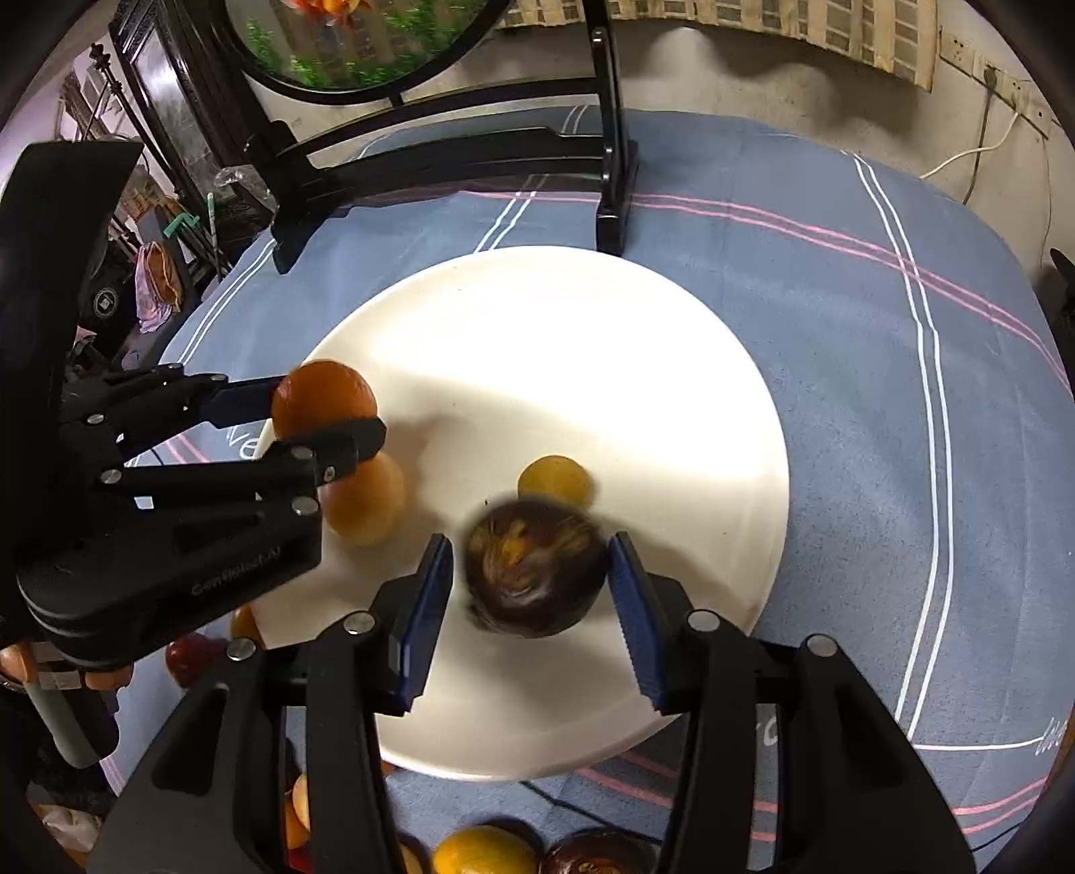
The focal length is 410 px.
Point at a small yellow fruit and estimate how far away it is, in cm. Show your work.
Position in the image: (555, 479)
Opposite edges: (523, 471), (594, 487)
Span in pixels = √((594 − 523)² + (487 − 471)²) = 73 px
Real span ≈ 3.0 cm
Distance from the camera = focal length × real span / span in pixels = 410 × 3.0 / 73 = 16.8 cm
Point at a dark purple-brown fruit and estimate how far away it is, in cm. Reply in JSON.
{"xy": [531, 572], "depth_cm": 10.7}
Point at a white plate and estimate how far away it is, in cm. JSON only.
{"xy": [538, 316], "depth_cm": 21.6}
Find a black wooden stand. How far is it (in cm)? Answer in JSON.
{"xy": [615, 169], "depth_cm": 22.9}
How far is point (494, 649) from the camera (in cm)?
15.1
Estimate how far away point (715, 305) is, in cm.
20.7
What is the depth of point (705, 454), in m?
0.16
